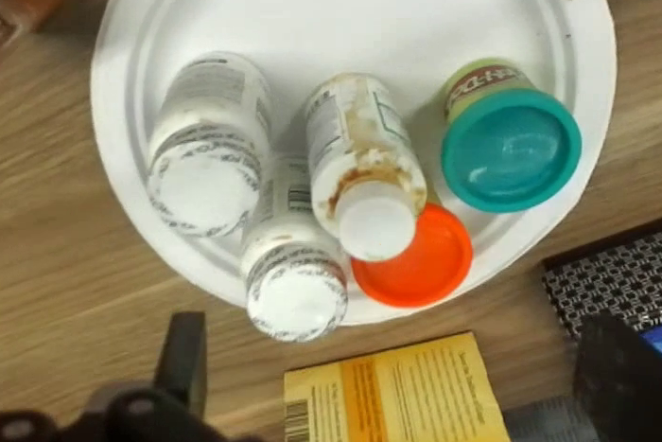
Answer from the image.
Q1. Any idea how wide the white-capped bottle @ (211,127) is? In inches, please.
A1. 1.6 in

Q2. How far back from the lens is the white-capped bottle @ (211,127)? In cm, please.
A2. 24.1 cm

